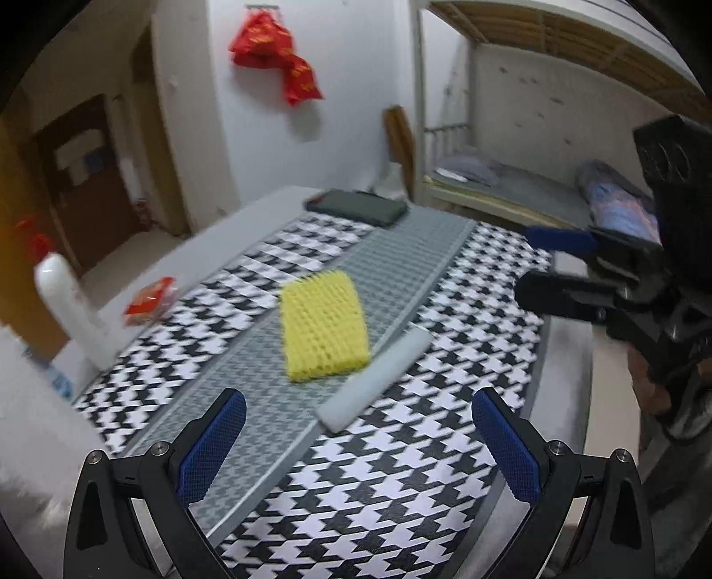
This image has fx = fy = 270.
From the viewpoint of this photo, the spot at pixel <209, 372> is 8 in away.
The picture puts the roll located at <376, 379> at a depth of 8 in.
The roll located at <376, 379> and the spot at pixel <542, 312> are 5 in apart.
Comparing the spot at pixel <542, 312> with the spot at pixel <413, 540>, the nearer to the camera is the spot at pixel <542, 312>.
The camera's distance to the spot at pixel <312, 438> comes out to 7 in.
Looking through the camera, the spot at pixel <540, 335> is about 8 in away.
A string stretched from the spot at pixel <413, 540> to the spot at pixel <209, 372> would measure 8 in.
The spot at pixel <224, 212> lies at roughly 54 in from the camera.
